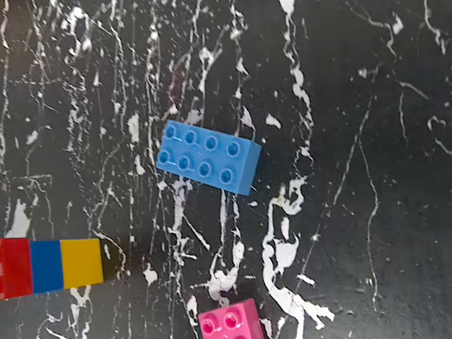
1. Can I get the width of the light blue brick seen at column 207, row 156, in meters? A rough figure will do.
about 0.03 m
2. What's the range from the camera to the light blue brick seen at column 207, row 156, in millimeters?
about 261 mm
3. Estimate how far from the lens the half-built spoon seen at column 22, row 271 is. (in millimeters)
about 239 mm
